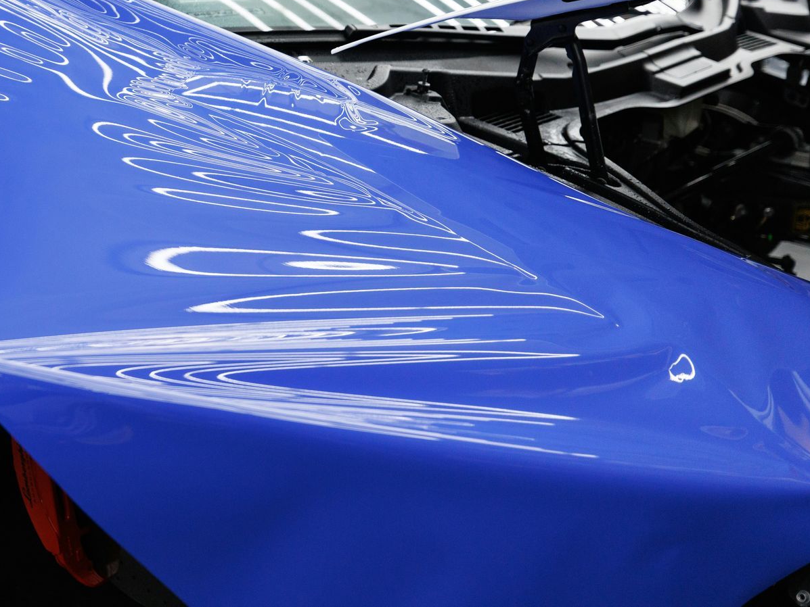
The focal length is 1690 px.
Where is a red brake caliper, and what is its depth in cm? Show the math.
Pixel: (54, 519)
Edges: (14, 443), (91, 585)
Size in pixels = √((91 − 14)² + (585 − 443)²) = 162 px
Actual size ≈ 18.4 cm
Depth = focal length × actual size / size in pixels = 1690 × 18.4 / 162 = 192.0 cm
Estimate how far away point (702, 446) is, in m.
1.633
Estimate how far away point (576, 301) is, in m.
1.793
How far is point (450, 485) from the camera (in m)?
1.570
